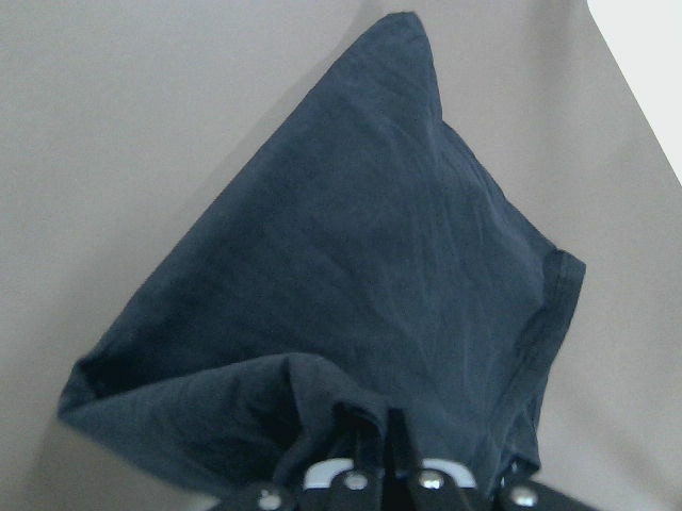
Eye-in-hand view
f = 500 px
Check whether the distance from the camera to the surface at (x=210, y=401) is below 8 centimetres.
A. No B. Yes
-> A
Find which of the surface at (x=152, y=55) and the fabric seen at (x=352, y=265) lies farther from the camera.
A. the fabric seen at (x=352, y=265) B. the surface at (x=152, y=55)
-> A
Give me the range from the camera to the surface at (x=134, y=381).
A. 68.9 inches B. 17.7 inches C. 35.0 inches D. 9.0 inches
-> D
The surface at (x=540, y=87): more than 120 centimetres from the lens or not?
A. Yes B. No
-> B
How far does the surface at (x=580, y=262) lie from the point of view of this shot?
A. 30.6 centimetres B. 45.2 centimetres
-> B
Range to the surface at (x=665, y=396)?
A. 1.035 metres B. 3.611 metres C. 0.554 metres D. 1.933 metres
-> C
